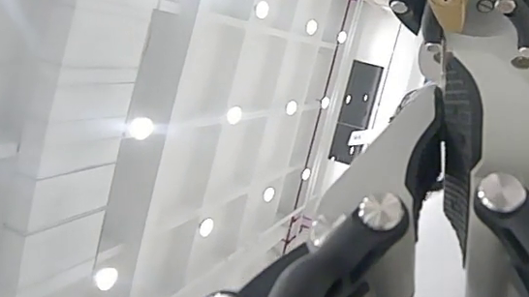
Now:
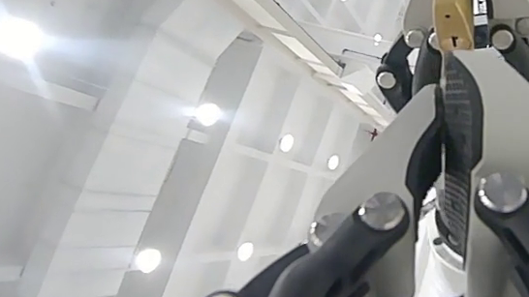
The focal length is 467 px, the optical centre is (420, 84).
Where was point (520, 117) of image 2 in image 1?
moved
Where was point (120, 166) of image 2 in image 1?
[95, 42]
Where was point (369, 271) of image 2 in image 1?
on the gripper
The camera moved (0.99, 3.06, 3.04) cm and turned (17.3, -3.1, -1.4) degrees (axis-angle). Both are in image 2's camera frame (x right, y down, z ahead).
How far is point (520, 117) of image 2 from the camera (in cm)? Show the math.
Same point in image 1: it moved, so can't triangulate
Depth by eye ≈ 10.1 cm
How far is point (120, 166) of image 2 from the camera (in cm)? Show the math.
Same point in image 1: (95, 42)
Lens distortion: too large to triangulate
Depth by eye ≈ 328.1 cm
